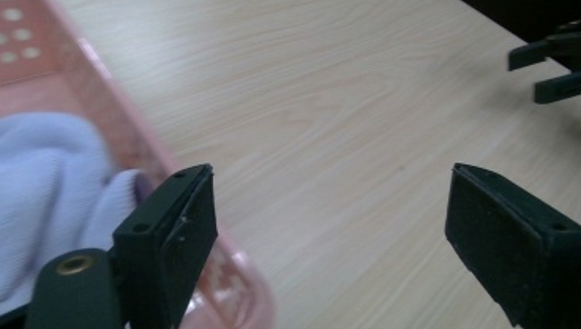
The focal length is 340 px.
Prompt: what is distance of the surface at (494, 49) to the camera
Report lengths in meters.
Response: 0.493

Prompt: Estimate how far from the lens the surface at (403, 325) is. Report lengths in meters.
Response: 0.228

Prompt: Find the distance between the surface at (449, 293) and the camera. Report lengths in meters.
Response: 0.248

Prompt: If you stretched a string from the surface at (449, 293) straight to the surface at (403, 325), how long would it be, in meters?
Response: 0.047

Prompt: Check which of the surface at (371, 90) and the surface at (242, 158) is farther from the camera.
Response: surface at (371, 90)

Prompt: how far away is the surface at (510, 84) from the camera in this shot
Report lengths in meters.
Response: 0.443

Prompt: need distance the surface at (371, 90) to the surface at (494, 49)
Report lengths in meters.
Response: 0.258

